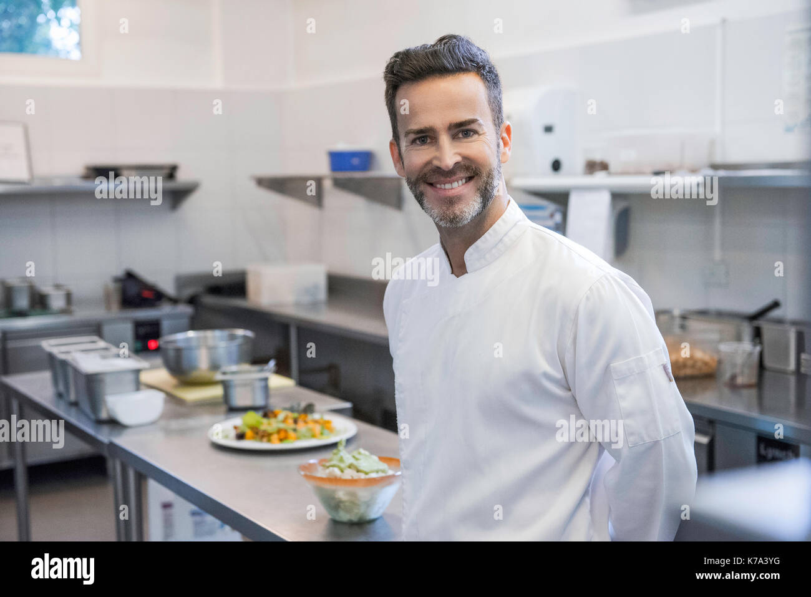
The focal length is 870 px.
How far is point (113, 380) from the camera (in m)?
2.314
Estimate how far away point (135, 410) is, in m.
2.275
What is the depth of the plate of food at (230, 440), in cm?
212.7
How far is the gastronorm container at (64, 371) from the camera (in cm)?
264.8
